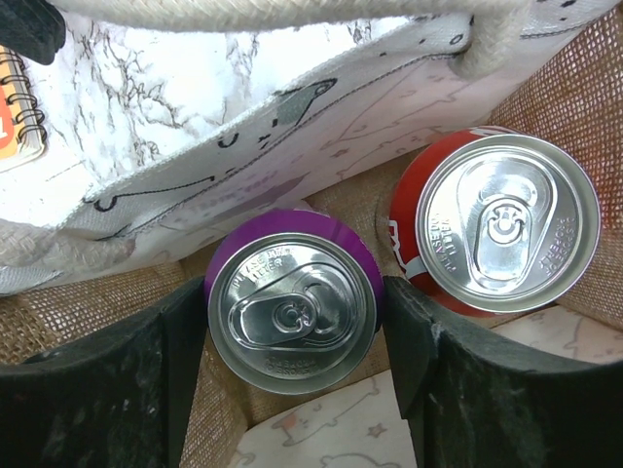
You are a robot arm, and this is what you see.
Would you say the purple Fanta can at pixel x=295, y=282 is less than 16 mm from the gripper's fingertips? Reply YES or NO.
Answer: NO
